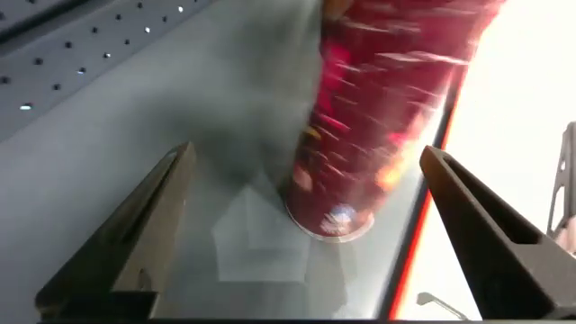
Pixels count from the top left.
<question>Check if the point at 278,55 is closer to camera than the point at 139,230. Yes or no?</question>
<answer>no</answer>
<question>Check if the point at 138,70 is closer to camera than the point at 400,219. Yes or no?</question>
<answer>no</answer>
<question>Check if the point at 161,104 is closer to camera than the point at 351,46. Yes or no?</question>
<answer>no</answer>
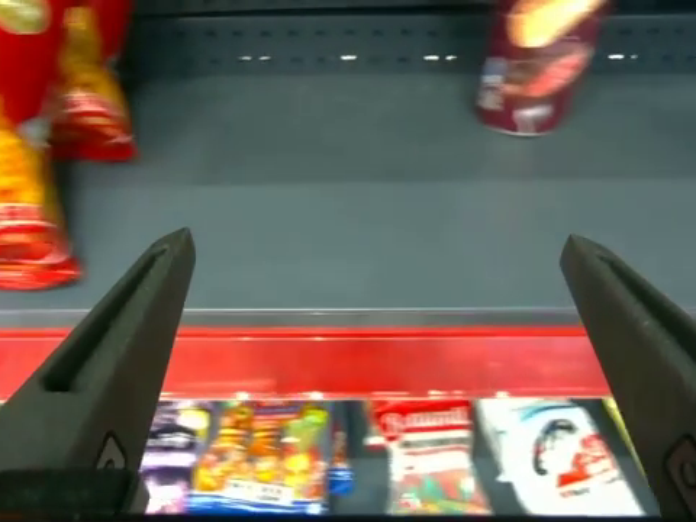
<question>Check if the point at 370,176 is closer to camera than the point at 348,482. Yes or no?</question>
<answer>yes</answer>
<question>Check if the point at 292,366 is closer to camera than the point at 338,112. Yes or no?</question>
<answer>yes</answer>
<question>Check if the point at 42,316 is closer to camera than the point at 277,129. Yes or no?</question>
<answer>yes</answer>
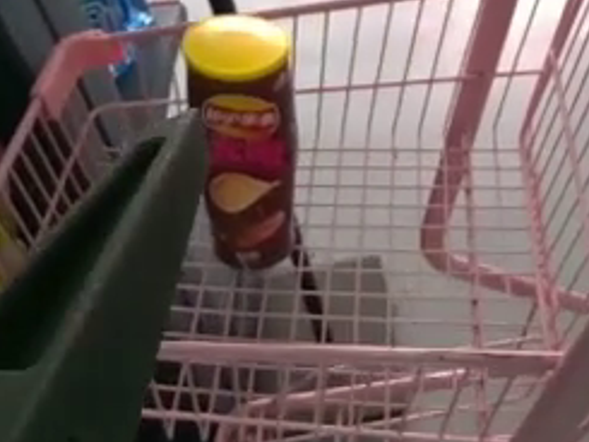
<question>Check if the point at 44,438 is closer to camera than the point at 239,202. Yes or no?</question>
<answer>yes</answer>
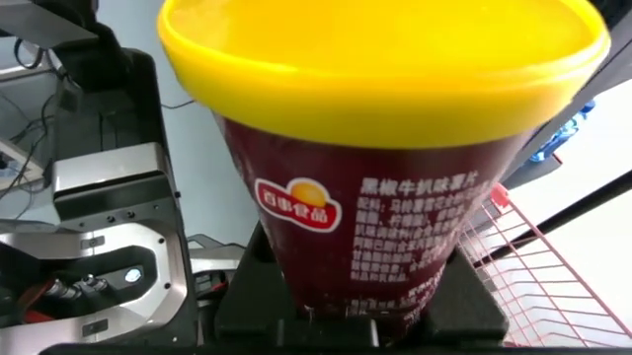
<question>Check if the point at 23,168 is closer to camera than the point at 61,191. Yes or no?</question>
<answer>no</answer>
